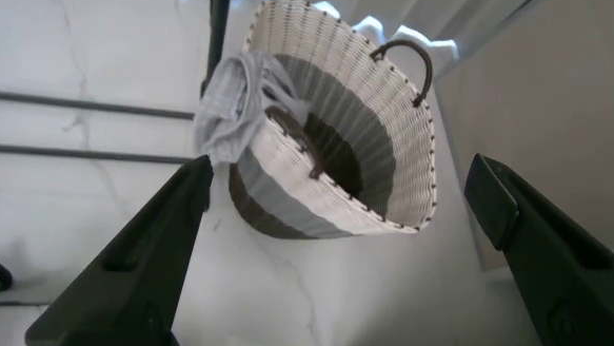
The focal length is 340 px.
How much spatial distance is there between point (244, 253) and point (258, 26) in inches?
21.91

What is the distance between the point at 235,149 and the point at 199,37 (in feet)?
2.339

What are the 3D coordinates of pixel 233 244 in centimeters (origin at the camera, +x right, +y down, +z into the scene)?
(-19.5, 18.7, 90.2)

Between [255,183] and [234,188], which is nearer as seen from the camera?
[255,183]

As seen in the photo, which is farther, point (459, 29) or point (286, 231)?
point (459, 29)

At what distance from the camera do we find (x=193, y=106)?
3.327ft

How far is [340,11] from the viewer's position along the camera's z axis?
4.236 ft

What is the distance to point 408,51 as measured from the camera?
1.425 m

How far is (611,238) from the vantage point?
790mm

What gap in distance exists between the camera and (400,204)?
688mm

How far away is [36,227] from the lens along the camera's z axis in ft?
2.551

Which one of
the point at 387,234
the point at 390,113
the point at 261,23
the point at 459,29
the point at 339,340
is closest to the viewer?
the point at 261,23

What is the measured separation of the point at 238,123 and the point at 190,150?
1.673 ft

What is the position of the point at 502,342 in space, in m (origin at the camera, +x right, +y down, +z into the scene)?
(0.616, 0.532, 1.042)

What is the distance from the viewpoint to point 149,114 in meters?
0.956

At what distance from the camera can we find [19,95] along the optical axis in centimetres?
86.8

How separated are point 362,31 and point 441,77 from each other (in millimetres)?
370

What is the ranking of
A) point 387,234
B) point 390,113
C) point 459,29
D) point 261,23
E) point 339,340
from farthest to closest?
point 459,29 → point 387,234 → point 339,340 → point 390,113 → point 261,23

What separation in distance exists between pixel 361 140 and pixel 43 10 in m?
0.976

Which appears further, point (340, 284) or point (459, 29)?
point (459, 29)

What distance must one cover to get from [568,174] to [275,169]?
2.658ft

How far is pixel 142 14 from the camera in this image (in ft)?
3.528

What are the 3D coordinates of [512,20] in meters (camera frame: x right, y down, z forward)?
(0.689, -0.511, 1.116)
